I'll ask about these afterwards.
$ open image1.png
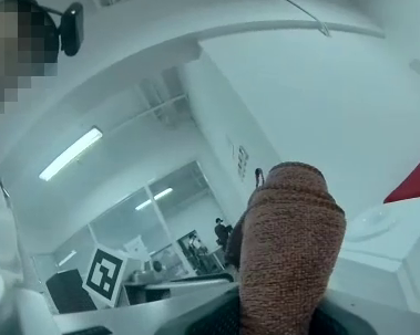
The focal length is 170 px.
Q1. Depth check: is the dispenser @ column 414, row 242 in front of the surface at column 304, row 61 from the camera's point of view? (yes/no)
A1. yes

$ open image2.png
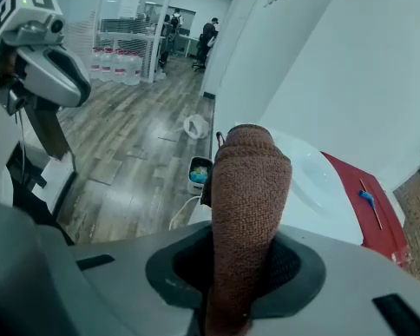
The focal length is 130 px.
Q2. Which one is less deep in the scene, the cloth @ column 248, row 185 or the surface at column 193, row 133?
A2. the cloth @ column 248, row 185

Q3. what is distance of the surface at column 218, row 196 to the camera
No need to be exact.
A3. ~0.08 meters

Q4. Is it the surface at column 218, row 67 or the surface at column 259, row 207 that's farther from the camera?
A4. the surface at column 218, row 67

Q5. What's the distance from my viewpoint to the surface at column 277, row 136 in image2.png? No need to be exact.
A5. ~0.25 meters

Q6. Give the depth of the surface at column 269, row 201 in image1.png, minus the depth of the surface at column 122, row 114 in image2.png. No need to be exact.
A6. -1.29 meters

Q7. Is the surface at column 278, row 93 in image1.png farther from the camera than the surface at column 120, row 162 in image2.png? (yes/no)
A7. no

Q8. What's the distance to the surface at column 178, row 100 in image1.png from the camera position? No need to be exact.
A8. ~3.01 meters

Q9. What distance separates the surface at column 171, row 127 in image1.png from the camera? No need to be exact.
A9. ~3.09 meters

